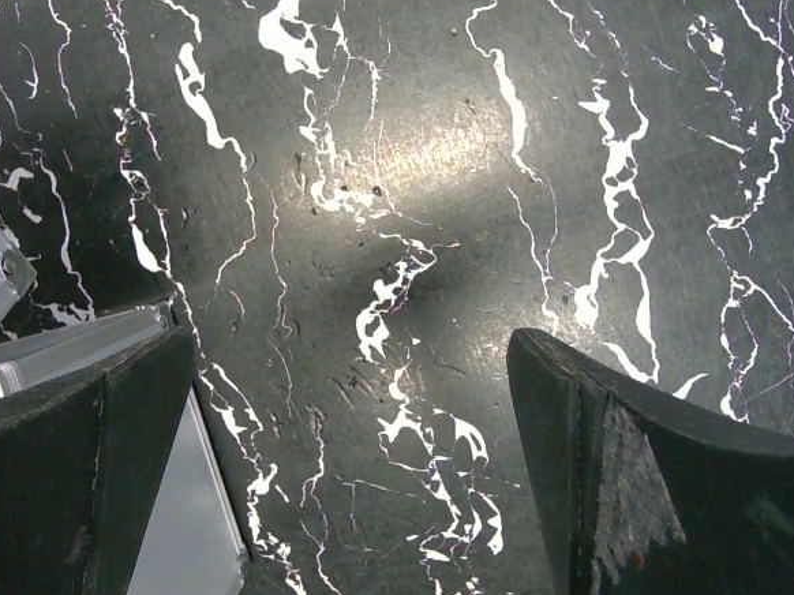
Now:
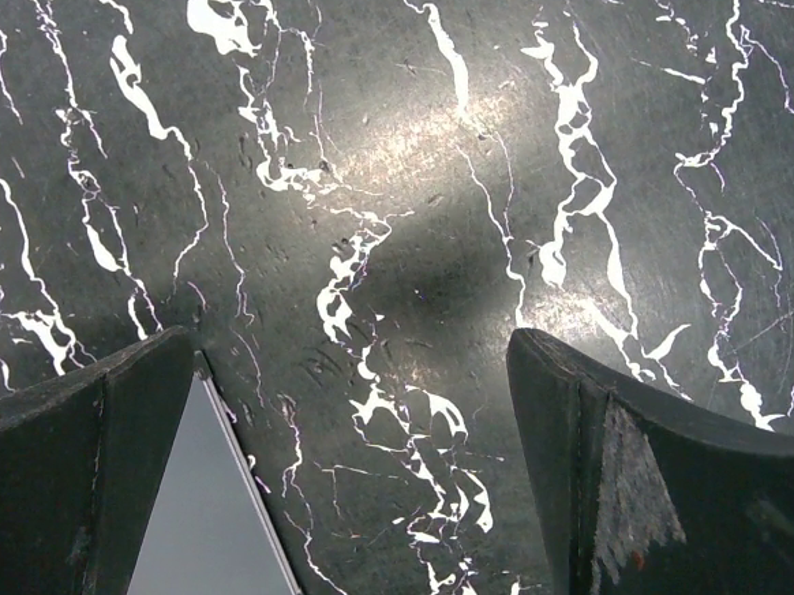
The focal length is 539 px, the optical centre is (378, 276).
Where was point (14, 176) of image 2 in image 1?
[62, 168]
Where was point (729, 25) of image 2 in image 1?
[771, 102]
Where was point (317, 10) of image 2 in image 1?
[387, 42]
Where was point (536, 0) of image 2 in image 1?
[597, 58]
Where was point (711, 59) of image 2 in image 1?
[752, 131]
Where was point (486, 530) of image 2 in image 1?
[496, 552]
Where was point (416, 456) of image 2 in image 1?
[436, 477]
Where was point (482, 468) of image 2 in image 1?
[498, 493]
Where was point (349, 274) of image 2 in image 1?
[391, 298]
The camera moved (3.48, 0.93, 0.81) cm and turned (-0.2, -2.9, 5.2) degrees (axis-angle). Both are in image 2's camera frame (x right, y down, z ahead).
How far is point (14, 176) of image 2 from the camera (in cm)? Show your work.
Same point in image 1: (62, 168)
Lens distortion: small
Corrected for the turn = (62, 168) rotated by (0.2, 2.9, -5.2) degrees = (89, 196)
Disparity in x = 89 − 14 = 75 px
Pixels from centre = 89 − 378 = -289 px
Depth = (focal length × move right − pixels from centre × move ahead) / disparity = (539 × 3.48 − (-289) × 0.81) / 75 = (1875.72 − (-234.09)) / 75 = 2109.81 / 75 = 28.1 cm
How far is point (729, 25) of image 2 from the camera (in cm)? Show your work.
Same point in image 1: (771, 102)
Lens distortion: small
Corrected for the turn = (771, 102) rotated by (0.2, 2.9, -5.2) degrees = (796, 56)
Disparity in x = 796 − 729 = 67 px
Pixels from centre = 796 − 378 = 418 px
Depth = (focal length × move right − pixels from centre × move ahead) / disparity = (539 × 3.48 − 418 × 0.81) / 67 = (1875.72 − 338.58) / 67 = 1537.14 / 67 = 22.9 cm
